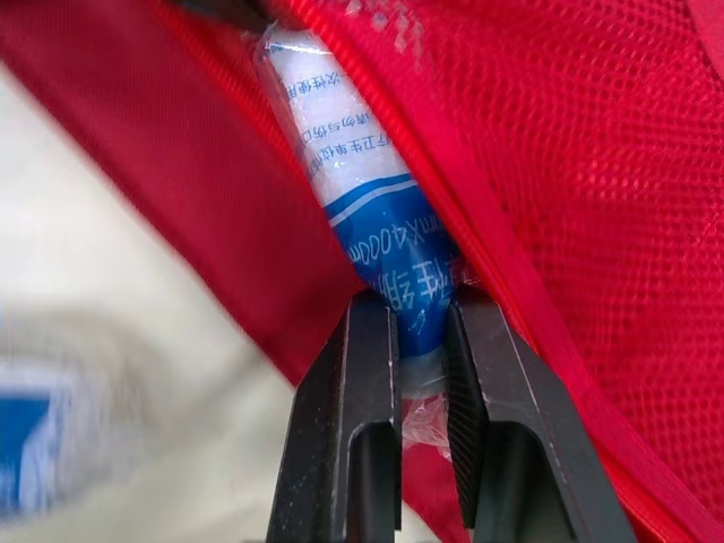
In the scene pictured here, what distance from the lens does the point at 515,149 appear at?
102mm

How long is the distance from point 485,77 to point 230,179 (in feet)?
0.210

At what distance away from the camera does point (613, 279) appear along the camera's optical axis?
110 mm

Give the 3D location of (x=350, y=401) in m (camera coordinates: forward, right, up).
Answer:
(0.062, -0.002, -0.018)

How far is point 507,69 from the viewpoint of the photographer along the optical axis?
103 mm

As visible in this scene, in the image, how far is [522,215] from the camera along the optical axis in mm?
100

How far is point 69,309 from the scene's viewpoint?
0.324 feet

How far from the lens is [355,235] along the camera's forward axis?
0.082 meters

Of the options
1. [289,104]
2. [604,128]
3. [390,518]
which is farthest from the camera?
[604,128]

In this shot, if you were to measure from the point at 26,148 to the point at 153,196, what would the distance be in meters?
0.029

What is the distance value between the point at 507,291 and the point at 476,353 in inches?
0.96

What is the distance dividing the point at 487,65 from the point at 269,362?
3.44 inches

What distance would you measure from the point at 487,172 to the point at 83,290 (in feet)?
0.316

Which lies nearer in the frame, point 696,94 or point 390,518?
point 390,518

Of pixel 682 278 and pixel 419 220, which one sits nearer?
pixel 419 220

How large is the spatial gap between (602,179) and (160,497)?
0.434 ft

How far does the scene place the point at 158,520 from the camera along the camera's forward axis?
101mm

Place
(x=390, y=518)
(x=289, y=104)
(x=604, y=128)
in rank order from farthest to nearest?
(x=604, y=128) > (x=289, y=104) > (x=390, y=518)

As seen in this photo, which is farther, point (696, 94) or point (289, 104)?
point (696, 94)

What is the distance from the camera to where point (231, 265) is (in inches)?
4.17

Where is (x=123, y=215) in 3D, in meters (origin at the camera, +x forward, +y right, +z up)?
(0.103, -0.058, 0.013)

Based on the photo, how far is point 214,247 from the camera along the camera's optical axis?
105 mm

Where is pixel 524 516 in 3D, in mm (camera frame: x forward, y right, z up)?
(61, 22, -34)
